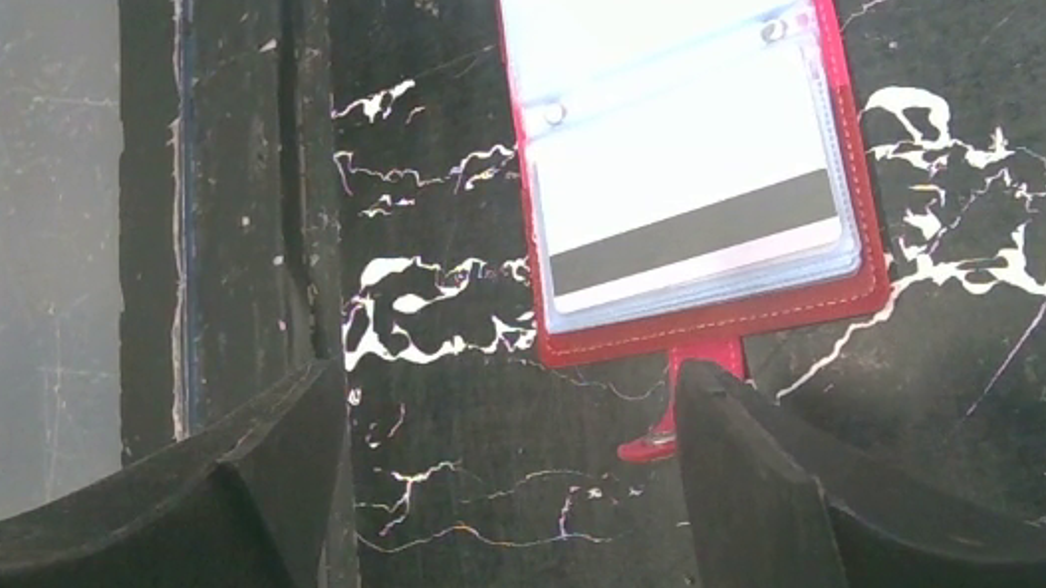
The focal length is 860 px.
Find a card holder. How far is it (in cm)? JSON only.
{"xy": [701, 223], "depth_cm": 23.3}
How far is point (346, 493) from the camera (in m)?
0.316
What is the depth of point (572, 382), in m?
0.262
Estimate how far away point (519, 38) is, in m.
0.276
